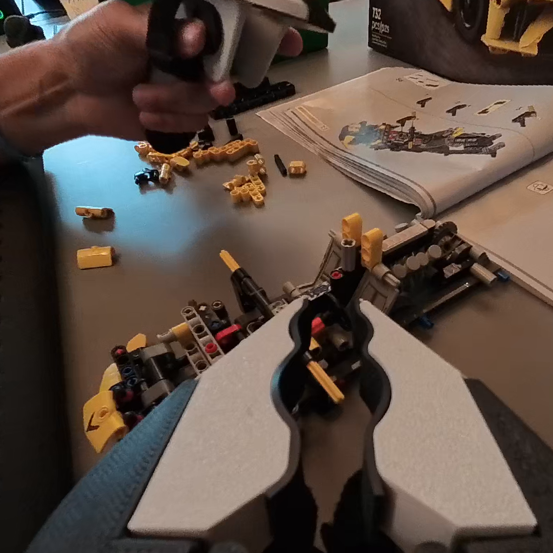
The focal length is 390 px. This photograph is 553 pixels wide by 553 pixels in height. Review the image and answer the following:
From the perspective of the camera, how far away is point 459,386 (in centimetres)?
8.4

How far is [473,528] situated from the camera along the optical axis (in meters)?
0.053

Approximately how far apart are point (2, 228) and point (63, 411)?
0.566 ft

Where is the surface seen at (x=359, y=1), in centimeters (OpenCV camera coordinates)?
(15.8, -46.5, 76.4)

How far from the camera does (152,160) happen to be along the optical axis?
0.433m

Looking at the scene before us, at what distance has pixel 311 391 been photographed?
0.628 feet

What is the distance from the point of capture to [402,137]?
377 mm

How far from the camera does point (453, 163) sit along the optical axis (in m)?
0.310

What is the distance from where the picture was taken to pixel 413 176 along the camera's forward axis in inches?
11.95

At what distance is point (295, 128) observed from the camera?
43.6 centimetres

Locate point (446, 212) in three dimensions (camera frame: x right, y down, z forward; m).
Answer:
(0.131, -0.046, 0.292)

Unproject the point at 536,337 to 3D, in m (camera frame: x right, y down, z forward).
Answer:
(0.149, 0.035, 0.200)

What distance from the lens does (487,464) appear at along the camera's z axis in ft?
0.207
